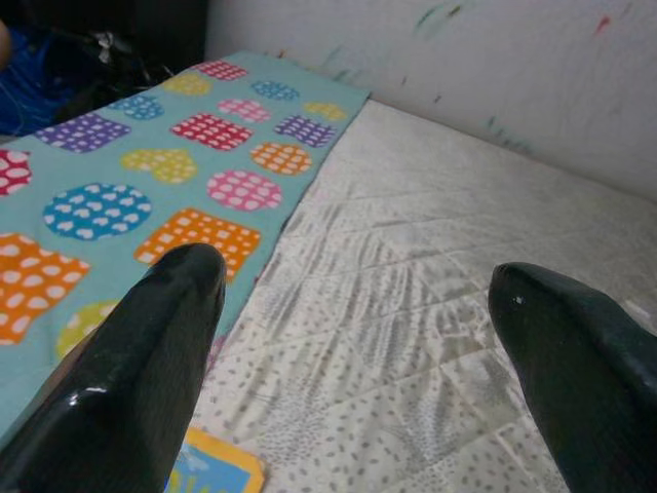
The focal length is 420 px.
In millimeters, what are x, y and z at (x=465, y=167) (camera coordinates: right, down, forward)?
(335, -209, 1073)

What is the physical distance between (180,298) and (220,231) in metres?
0.568

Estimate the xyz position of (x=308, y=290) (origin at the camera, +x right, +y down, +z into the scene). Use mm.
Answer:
(-39, 59, 581)

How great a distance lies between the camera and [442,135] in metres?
1.222

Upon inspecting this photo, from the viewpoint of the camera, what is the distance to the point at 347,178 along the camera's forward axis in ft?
2.829

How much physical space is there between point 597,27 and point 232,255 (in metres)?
1.177

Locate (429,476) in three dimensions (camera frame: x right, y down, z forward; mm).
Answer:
(94, 232, 420)

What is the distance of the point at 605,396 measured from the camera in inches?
2.52

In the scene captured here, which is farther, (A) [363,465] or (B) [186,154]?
(B) [186,154]

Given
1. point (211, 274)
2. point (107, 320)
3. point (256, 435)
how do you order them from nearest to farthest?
point (107, 320) < point (211, 274) < point (256, 435)

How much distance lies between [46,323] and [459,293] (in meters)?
0.555

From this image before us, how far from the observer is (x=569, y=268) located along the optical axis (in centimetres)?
81.8

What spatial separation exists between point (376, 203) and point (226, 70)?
62.9cm

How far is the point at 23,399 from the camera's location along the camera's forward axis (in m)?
0.359

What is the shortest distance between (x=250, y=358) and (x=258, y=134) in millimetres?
570

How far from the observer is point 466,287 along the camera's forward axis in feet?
2.237

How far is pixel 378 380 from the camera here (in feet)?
1.620

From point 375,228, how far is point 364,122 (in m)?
0.492

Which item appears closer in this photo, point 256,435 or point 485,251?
point 256,435

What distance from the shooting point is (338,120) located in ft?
3.519

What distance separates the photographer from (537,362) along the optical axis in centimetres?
8.3

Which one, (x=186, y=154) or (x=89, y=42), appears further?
(x=89, y=42)

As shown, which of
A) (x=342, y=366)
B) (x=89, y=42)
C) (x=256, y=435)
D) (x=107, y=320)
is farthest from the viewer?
(x=89, y=42)
